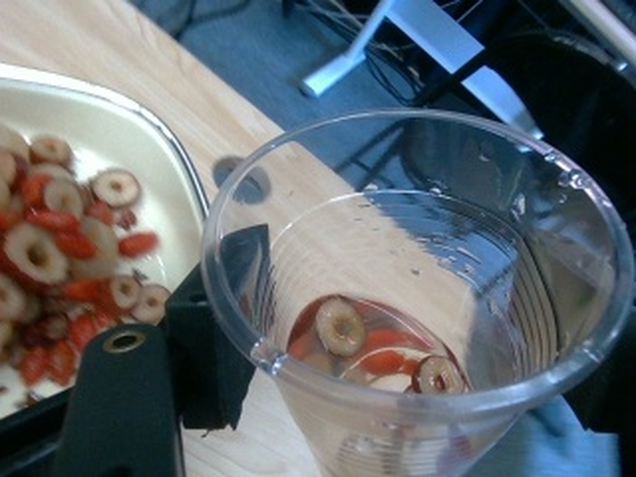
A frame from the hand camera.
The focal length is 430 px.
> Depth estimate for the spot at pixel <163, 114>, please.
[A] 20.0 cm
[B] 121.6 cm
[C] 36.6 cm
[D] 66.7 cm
C
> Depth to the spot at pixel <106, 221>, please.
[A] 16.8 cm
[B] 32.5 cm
A
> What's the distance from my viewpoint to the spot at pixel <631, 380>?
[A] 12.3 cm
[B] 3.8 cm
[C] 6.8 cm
C
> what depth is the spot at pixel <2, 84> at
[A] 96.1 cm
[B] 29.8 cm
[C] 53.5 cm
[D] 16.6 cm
D
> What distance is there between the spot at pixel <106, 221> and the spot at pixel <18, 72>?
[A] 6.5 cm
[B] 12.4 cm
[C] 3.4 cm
A
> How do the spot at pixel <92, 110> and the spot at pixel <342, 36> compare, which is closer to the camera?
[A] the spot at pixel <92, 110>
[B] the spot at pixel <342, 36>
A
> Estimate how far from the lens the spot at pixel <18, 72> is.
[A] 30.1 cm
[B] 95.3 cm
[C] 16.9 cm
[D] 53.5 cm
C
